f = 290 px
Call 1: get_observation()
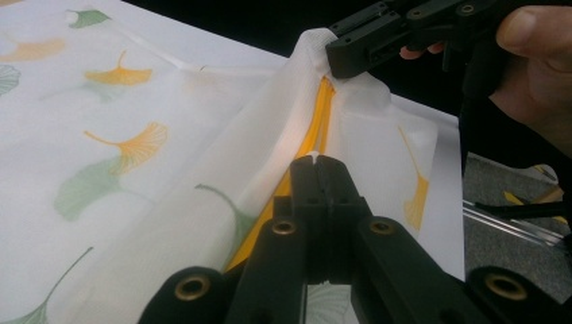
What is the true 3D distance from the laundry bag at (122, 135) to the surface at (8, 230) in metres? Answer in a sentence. The Euclidean distance from the laundry bag at (122, 135) to the surface at (8, 230) measures 0.088 m.
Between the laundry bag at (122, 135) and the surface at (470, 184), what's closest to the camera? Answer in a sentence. From the camera's viewpoint, the closer of the laundry bag at (122, 135) and the surface at (470, 184) is the laundry bag at (122, 135).
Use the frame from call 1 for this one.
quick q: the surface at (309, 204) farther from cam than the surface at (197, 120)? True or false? False
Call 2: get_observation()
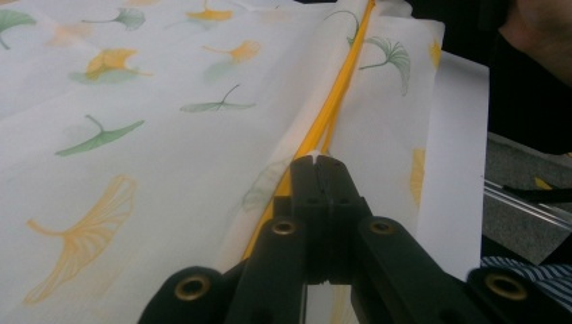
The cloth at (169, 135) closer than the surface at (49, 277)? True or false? False
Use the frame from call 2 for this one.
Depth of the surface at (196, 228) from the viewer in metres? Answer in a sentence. The camera sees the surface at (196, 228) at a depth of 0.176 m.
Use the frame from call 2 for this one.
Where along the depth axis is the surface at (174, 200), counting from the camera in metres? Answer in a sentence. The depth of the surface at (174, 200) is 0.186 m.
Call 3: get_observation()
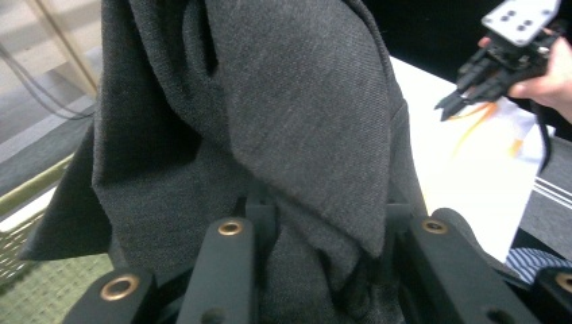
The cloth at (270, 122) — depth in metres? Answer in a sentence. The cloth at (270, 122) lies at roughly 0.078 m from the camera.
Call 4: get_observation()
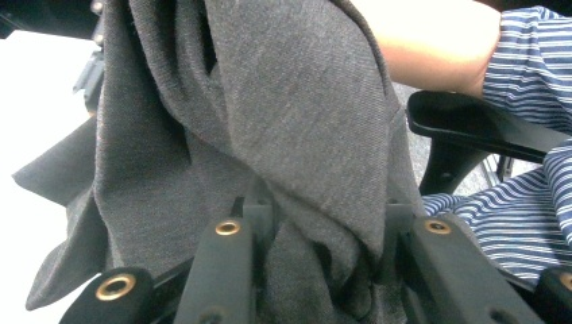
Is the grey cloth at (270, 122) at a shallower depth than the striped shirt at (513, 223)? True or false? True
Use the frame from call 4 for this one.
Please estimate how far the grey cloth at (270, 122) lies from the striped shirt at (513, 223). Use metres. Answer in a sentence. A string stretched from the grey cloth at (270, 122) to the striped shirt at (513, 223) would measure 0.350 m.
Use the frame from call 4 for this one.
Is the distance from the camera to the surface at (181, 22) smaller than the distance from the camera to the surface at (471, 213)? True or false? True
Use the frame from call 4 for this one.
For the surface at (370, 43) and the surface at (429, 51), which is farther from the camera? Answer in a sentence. Depth comparison of the surface at (370, 43) and the surface at (429, 51): the farther is the surface at (429, 51).
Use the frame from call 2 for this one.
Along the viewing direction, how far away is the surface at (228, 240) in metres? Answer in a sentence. The surface at (228, 240) sits 0.174 m from the camera.
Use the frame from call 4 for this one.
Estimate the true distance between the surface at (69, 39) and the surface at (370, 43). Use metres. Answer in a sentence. Measured point to point, the surface at (69, 39) and the surface at (370, 43) are 0.529 m apart.
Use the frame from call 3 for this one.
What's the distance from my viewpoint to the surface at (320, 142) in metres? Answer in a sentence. From where the picture was taken, the surface at (320, 142) is about 0.077 m away.
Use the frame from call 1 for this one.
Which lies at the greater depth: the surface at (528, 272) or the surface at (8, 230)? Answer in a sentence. Of the surface at (528, 272) and the surface at (8, 230), the more distant from the viewpoint is the surface at (528, 272).
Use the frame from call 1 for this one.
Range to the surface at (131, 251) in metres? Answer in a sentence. The range from the camera to the surface at (131, 251) is 0.165 m.
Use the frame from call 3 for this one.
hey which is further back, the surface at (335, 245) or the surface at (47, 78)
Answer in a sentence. Comparing the surface at (47, 78) and the surface at (335, 245), the more distant object is the surface at (47, 78).
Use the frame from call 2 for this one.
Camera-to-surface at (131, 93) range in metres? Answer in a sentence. Looking through the camera, the surface at (131, 93) is about 0.244 m away.
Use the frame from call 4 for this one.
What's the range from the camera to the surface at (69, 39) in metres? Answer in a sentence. The z-distance from the camera to the surface at (69, 39) is 0.445 m.
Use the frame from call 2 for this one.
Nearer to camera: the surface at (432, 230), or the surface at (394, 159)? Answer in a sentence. Of the surface at (432, 230) and the surface at (394, 159), the lower depth value goes to the surface at (432, 230).
